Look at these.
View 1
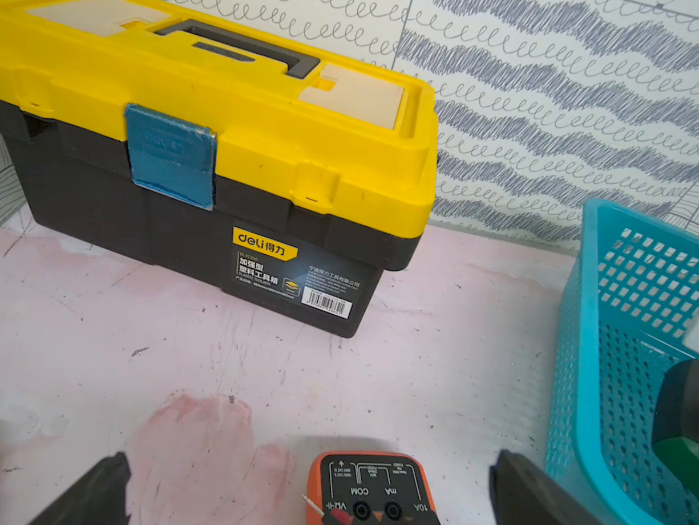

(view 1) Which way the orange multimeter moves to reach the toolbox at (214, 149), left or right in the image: left.
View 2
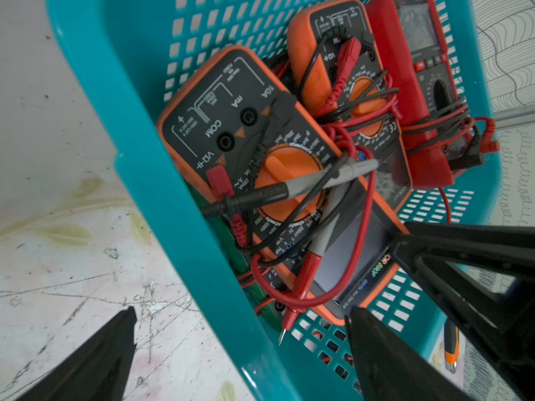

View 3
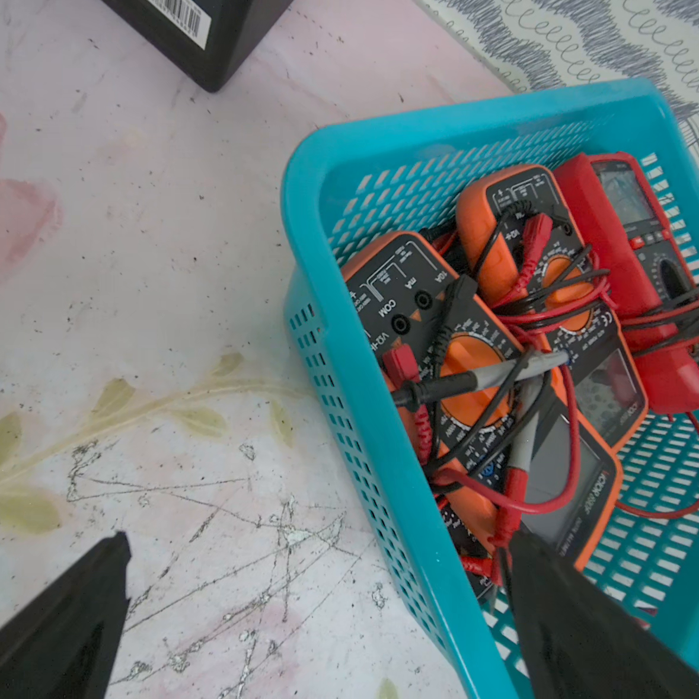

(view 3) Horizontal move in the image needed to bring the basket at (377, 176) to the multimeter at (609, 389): right.
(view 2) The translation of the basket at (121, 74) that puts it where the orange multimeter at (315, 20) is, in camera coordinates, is 87 millimetres to the right, 77 millimetres up and 84 millimetres forward.
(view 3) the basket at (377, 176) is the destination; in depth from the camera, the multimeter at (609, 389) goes closer
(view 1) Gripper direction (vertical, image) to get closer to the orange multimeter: down.
